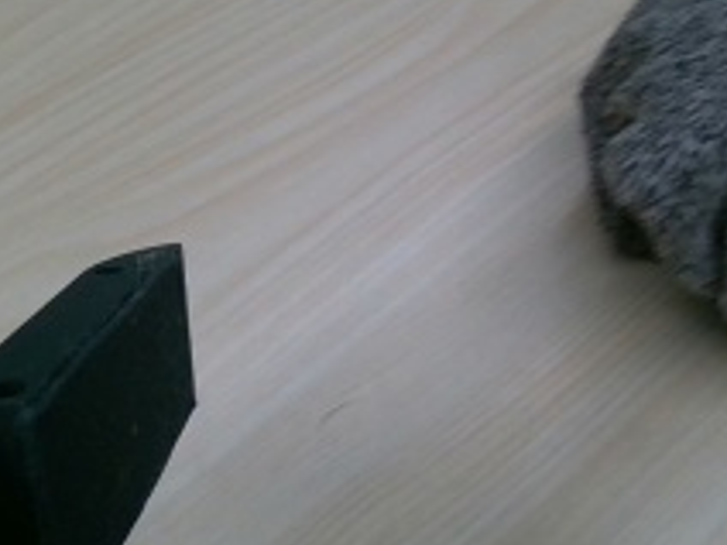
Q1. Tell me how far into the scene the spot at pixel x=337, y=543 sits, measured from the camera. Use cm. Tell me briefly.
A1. 16.0 cm or so.

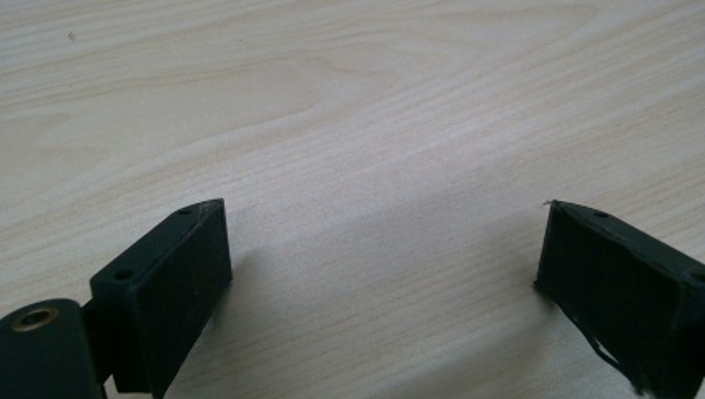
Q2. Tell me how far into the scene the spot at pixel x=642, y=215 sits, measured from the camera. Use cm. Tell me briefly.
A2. 11.0 cm or so.

